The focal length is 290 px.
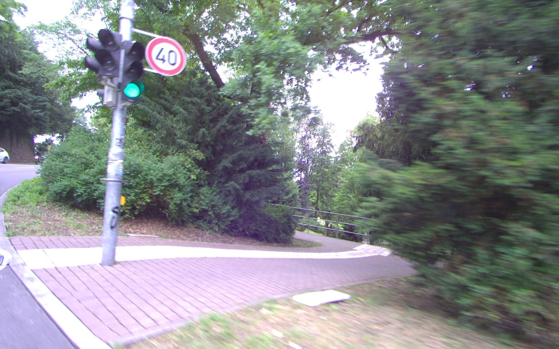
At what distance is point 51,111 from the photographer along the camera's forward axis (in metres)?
36.4

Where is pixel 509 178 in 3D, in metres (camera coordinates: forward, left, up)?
(2.60, -2.08, 0.03)

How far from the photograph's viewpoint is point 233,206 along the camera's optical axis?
9.87m

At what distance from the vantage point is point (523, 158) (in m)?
2.60

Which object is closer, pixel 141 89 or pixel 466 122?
pixel 466 122

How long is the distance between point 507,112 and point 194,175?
25.0 ft

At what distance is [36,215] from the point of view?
248 inches

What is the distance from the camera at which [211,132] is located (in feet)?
33.8

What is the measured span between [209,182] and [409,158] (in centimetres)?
1554

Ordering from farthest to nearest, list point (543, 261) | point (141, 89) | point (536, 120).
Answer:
point (141, 89) > point (536, 120) > point (543, 261)

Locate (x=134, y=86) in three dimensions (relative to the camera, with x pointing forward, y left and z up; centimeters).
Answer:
(425, 216, 137)

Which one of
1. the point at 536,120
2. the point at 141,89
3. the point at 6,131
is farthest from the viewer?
the point at 6,131

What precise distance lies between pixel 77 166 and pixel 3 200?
2.21 m

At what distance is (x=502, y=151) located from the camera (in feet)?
9.45

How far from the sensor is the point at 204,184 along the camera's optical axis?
370 inches

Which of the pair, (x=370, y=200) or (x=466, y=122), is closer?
(x=466, y=122)

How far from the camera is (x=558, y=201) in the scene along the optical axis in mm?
2885

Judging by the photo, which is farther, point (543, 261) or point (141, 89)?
point (141, 89)

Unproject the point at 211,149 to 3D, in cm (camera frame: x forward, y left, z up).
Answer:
(1003, 242, 112)

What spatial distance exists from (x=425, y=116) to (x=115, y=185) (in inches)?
167

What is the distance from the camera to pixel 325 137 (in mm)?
47356

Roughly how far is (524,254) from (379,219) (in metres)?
1.56

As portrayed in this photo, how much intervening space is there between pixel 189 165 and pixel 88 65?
15.4 ft
